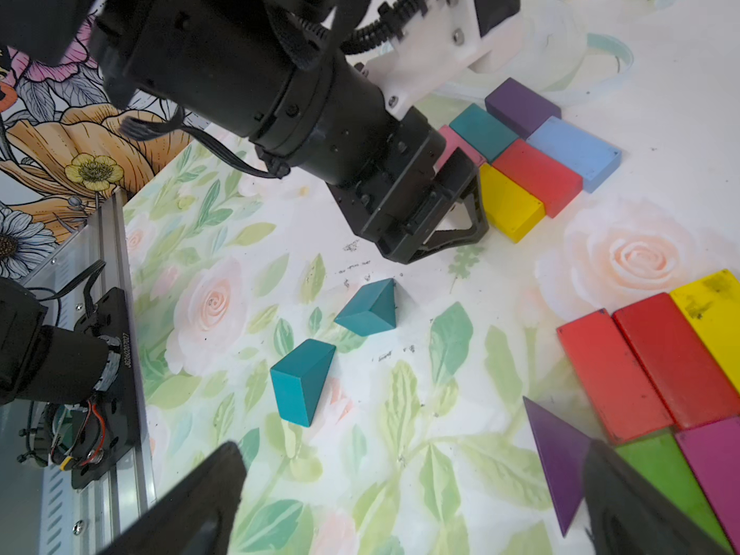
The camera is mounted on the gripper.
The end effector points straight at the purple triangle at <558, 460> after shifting 7cm to the right and 7cm down.
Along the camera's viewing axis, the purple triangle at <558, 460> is 17cm out.
